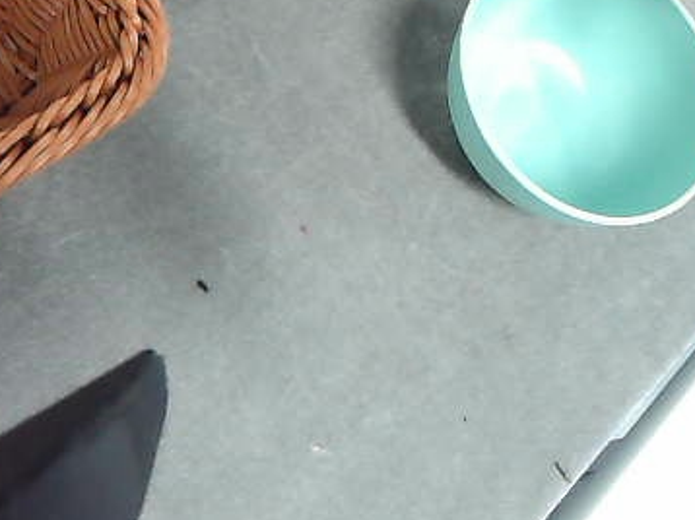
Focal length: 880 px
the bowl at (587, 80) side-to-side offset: right 6.2 cm
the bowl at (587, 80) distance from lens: 41.0 cm
